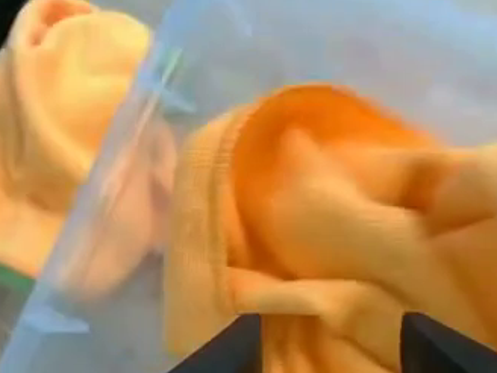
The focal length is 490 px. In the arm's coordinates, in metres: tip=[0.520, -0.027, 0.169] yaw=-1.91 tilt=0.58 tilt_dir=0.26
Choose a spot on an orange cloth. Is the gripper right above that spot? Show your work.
Orange cloth: pixel (435, 249)
Where the gripper would land: (377, 325)
Error right in the picture ≈ 0.018 m
Error up in the picture ≈ 0.022 m
Picture right, in the arm's axes = (cos(yaw), sin(yaw)) = (cos(-1.91), sin(-1.91)) = (-0.333, -0.943)
Picture up, in the arm's axes = (-sin(yaw), cos(yaw)) = (0.943, -0.333)
Move = error right × picture right + error up × picture up = 0.018 × (-0.333, -0.943) + 0.022 × (0.943, -0.333) = (0.015, -0.024) m
New position = tip + move = (0.520, -0.027) + (0.015, -0.024) = (0.535, -0.051) m
Distance to move = √(0.015² + (-0.024)²) = 0.028 m
Lined up (within 0.02 m)? 0.028 ≥ 0.02, so no
